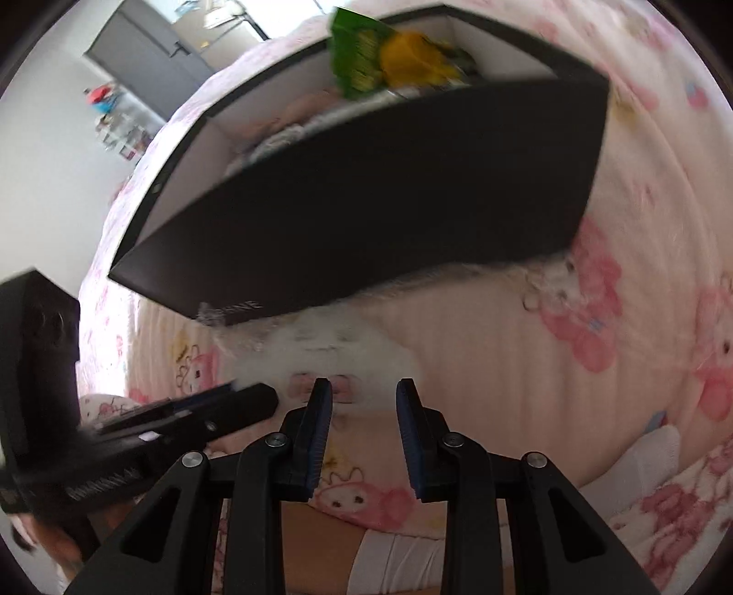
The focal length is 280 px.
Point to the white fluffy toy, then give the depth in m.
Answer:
(339, 347), 0.159 m

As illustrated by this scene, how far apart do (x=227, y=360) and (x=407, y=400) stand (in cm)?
18.2

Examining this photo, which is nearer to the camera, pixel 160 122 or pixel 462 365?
pixel 462 365

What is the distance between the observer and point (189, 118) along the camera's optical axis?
49.1 cm

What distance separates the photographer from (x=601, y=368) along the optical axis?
0.358ft

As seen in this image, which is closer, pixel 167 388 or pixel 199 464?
pixel 199 464

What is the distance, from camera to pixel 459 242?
13.3 centimetres

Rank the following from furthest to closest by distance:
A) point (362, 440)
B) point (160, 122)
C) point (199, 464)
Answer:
point (160, 122)
point (362, 440)
point (199, 464)

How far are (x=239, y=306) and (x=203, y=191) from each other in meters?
0.160

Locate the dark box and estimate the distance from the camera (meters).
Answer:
[366, 192], 0.103 meters

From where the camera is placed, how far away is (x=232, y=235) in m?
0.123

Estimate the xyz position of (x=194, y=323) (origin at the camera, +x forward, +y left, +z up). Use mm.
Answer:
(251, 173, -12)

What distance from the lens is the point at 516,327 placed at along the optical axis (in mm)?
140

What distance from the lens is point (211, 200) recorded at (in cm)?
10.0

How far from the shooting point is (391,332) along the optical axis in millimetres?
171

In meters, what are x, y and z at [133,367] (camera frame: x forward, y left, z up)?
(0.292, 0.320, -0.077)

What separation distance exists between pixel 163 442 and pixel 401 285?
15.2cm

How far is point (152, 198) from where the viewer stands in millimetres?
192

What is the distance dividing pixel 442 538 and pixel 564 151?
222 mm
